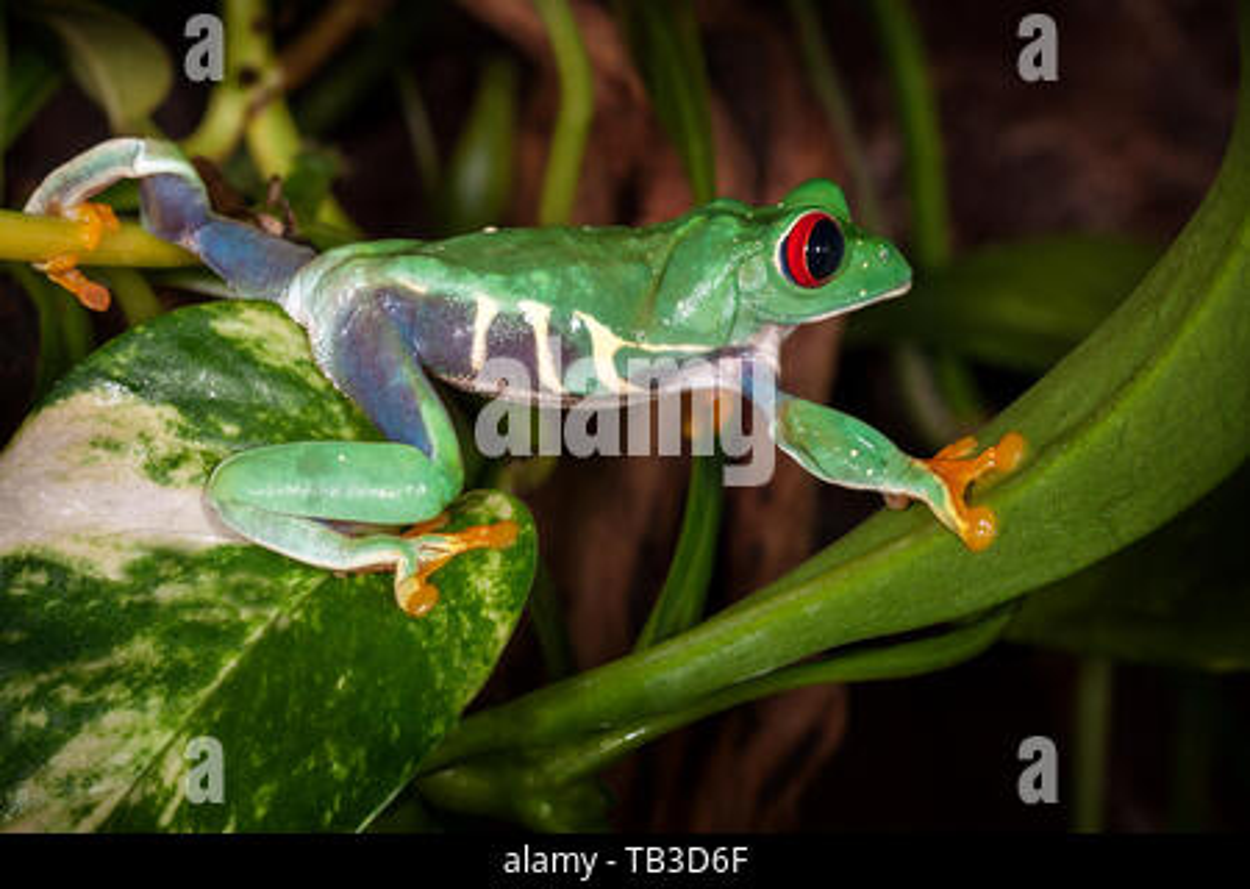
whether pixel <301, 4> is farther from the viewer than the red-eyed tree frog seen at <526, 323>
yes

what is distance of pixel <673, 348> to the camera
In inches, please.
6.7 inches from the camera.

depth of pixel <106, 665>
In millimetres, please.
Somewhere near 144 millimetres.

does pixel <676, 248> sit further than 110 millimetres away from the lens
yes

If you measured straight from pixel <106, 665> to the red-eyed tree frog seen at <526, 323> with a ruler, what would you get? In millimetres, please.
I'd say 48 millimetres.

